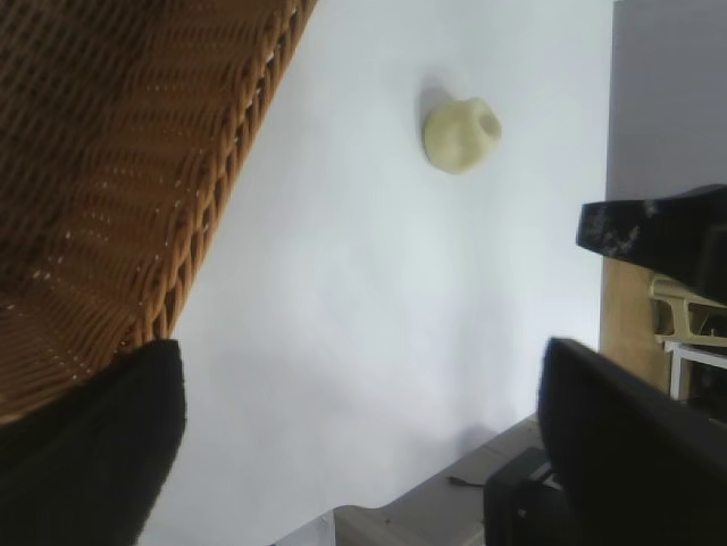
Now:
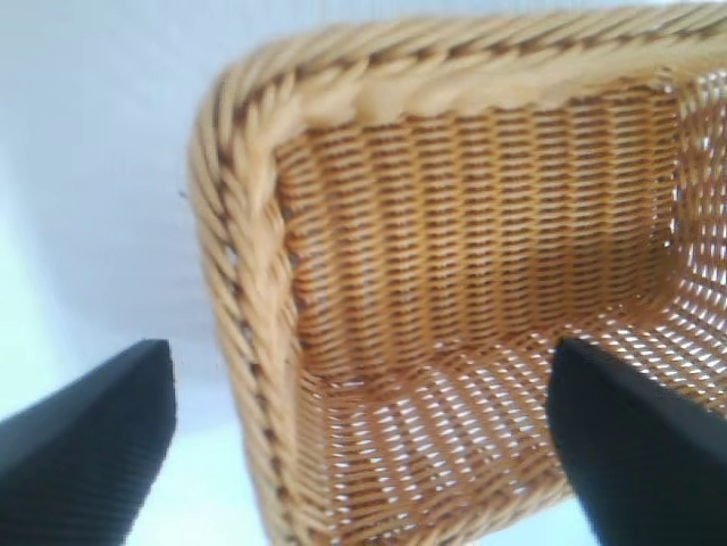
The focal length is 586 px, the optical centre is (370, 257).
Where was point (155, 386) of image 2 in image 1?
on the gripper
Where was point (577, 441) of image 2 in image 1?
on the gripper
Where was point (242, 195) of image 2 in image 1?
out of view
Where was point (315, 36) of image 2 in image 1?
out of view
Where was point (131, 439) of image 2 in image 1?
on the gripper
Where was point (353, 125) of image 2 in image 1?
out of view
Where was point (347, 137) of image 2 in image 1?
out of view
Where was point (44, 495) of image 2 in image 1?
on the gripper
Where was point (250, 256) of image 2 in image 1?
out of view
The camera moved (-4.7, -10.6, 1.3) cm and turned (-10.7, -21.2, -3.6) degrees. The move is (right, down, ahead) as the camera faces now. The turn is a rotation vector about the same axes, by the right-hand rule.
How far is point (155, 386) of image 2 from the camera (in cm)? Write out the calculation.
In image 1: it moves with the camera, so can't triangulate
Depth ≈ 11.2 cm
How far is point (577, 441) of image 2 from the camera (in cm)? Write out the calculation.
In image 1: it moves with the camera, so can't triangulate
Depth ≈ 11.1 cm
